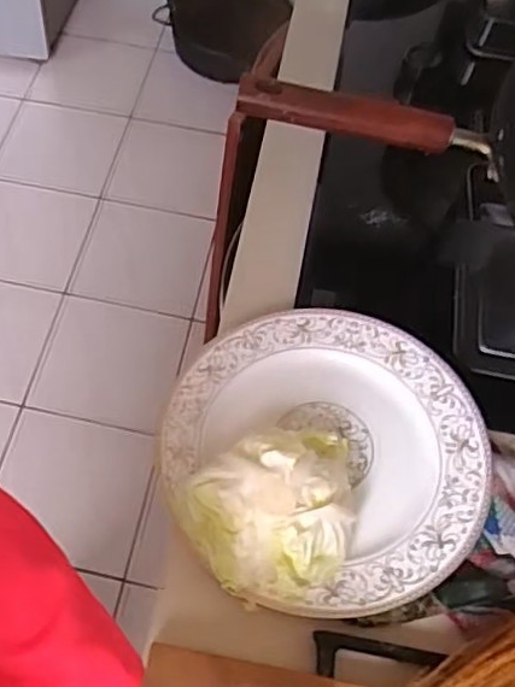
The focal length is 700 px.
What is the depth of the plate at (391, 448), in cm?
55.1
